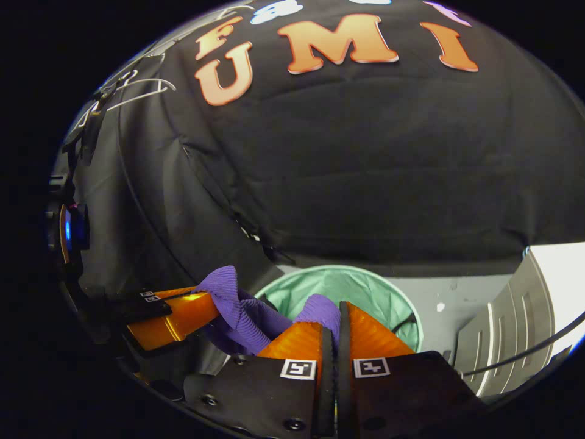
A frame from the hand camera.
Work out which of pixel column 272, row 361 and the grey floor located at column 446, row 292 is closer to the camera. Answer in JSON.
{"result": "pixel column 272, row 361"}
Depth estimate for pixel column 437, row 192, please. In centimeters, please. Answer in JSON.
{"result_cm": 60.4}
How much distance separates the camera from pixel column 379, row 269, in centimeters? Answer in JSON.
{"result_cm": 102.5}
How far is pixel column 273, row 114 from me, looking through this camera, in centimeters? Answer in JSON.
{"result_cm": 65.1}
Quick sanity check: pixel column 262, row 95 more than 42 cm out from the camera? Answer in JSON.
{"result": true}
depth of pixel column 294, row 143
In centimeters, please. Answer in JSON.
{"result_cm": 70.7}
